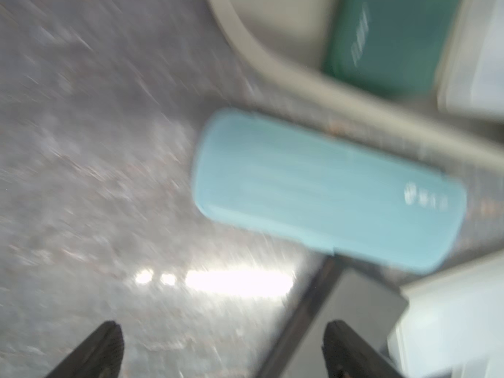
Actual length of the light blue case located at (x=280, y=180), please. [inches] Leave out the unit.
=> 8.7
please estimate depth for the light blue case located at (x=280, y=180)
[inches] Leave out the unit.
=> 7.2
